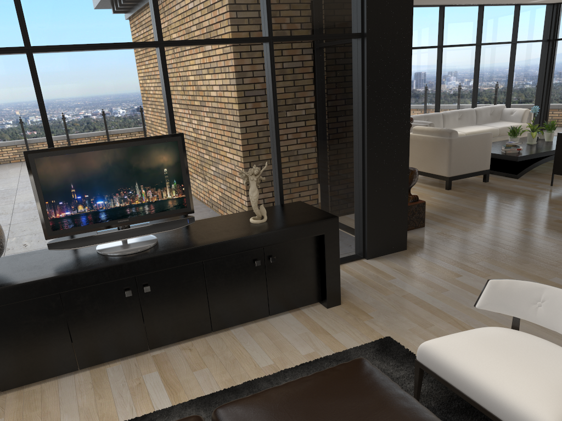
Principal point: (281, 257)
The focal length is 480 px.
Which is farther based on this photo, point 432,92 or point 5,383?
point 432,92

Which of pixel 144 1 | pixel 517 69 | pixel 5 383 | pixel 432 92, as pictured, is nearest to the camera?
pixel 5 383

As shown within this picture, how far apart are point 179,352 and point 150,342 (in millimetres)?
216

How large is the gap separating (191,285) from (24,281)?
1034 millimetres

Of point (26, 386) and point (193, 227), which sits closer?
point (26, 386)

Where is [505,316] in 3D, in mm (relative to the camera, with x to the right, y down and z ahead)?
(1645, 439, 3554)

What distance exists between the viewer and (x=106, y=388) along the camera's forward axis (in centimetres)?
305

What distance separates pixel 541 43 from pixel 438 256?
8294 millimetres

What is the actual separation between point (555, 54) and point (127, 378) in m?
11.3

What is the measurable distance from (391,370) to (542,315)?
36.4 inches

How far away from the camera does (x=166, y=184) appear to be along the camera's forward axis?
3313 mm

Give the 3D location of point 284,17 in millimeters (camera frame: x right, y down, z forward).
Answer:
(24, -1882, 3810)

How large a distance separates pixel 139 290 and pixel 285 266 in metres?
1.08

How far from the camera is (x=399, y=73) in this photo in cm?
430

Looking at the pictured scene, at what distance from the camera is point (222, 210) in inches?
160

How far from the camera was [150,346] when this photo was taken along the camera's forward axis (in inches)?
133

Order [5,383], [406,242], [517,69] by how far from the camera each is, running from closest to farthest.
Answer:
[5,383]
[406,242]
[517,69]

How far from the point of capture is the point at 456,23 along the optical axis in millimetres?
9265

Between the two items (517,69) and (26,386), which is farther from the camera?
(517,69)

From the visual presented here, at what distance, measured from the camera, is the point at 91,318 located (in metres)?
3.15

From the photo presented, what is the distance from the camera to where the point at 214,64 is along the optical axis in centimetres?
369

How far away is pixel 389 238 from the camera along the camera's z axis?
15.8ft

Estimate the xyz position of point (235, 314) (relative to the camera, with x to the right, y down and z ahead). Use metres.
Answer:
(-0.34, 0.43, 3.61)
